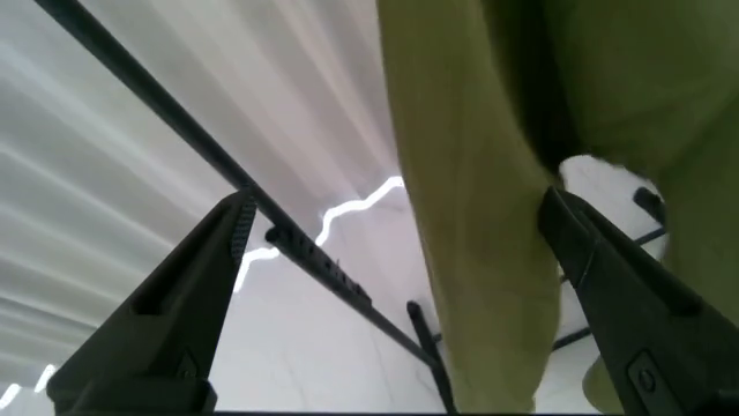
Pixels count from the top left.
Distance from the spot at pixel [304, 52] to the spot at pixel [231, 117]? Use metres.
0.279 m.
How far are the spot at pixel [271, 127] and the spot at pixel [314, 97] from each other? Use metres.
0.162 m.
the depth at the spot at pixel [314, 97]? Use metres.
1.109 m.
